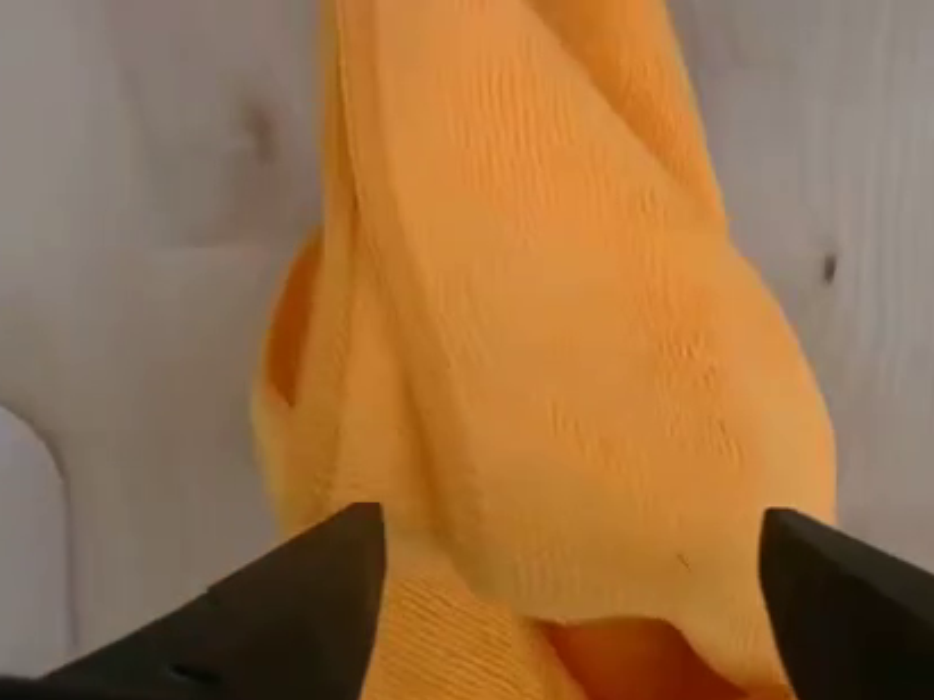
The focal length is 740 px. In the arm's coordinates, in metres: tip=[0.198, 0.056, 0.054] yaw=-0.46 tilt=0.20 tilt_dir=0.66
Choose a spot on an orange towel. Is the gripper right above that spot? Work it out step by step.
Orange towel: at (553, 426)
Spot straight below the gripper: (580, 526)
Gap right in the image ~ -0.004 m
Gap up in the image ~ 0.015 m
Image right, in the arm's axes = (cos(yaw), sin(yaw)) = (cos(-0.46), sin(-0.46)) = (0.896, -0.444)
Image up, in the arm's axes = (-sin(yaw), cos(yaw)) = (0.444, 0.896)
Move = gap right * image right + gap up * image up = -0.004 * (0.896, -0.444) + 0.015 * (0.444, 0.896) = (0.003, 0.015) m
New position = tip + move = (0.198, 0.056) + (0.003, 0.015) = (0.201, 0.071) m
Distance to move = sqrt(0.003**2 + 0.015**2) = 0.015 m
Lined up (within 0.02 m)? 0.015 < 0.02, so yes
